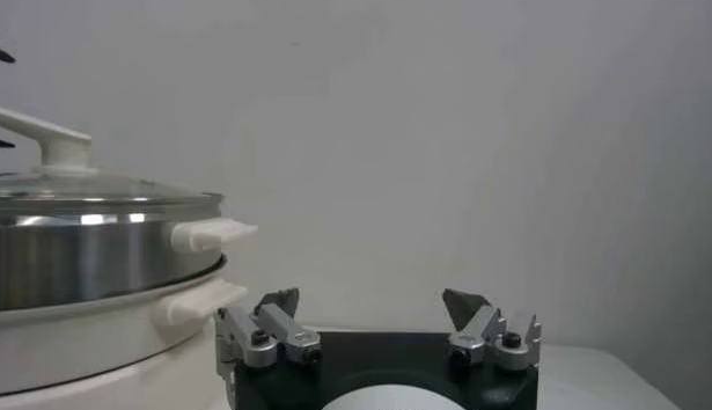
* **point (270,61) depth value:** 0.626 m.
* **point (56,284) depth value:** 0.255 m.
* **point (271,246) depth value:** 0.644 m.
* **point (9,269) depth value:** 0.242 m.
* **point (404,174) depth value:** 0.605 m.
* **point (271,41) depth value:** 0.623 m.
